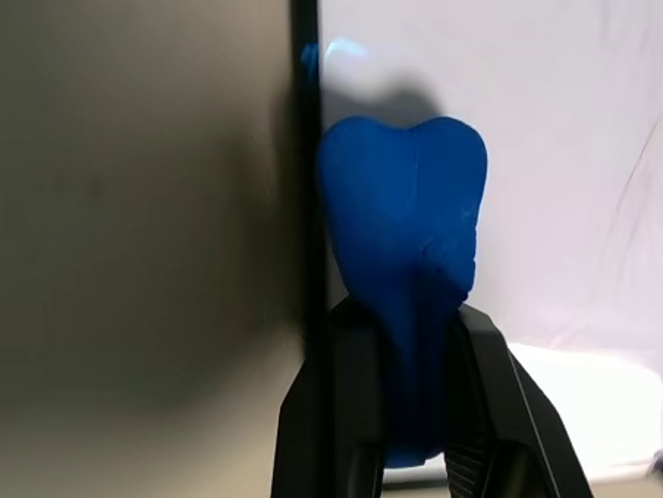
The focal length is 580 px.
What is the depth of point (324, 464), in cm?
8.2
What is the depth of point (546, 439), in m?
0.09
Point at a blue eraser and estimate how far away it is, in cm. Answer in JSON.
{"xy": [402, 241], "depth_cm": 11.8}
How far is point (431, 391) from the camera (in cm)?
11.5
